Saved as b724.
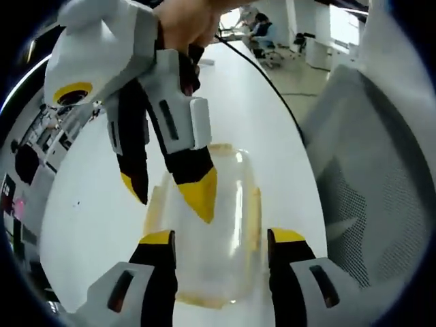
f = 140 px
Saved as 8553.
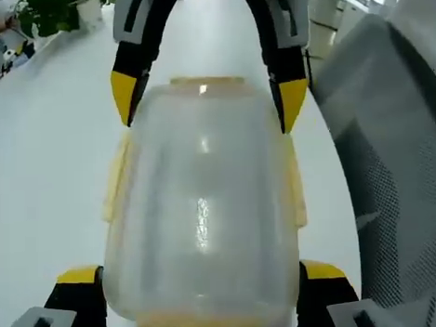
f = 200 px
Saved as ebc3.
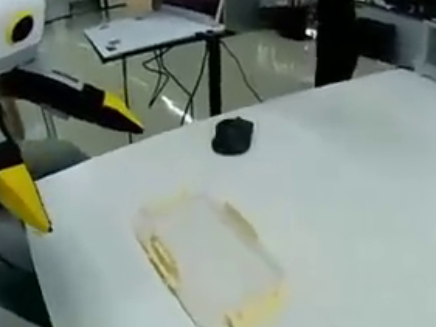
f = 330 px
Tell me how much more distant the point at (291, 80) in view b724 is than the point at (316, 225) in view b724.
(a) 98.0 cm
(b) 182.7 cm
b
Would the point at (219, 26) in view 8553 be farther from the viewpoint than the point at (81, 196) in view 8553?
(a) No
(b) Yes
b
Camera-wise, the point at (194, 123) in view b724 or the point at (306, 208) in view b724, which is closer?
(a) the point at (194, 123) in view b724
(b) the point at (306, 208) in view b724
a
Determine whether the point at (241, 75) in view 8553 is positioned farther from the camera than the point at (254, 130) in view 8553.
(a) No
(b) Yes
b
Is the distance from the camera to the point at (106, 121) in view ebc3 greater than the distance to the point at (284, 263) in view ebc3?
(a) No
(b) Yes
a
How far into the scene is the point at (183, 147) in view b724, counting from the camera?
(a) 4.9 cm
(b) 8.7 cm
b
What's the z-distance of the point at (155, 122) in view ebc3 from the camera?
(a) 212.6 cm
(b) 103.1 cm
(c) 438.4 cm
a
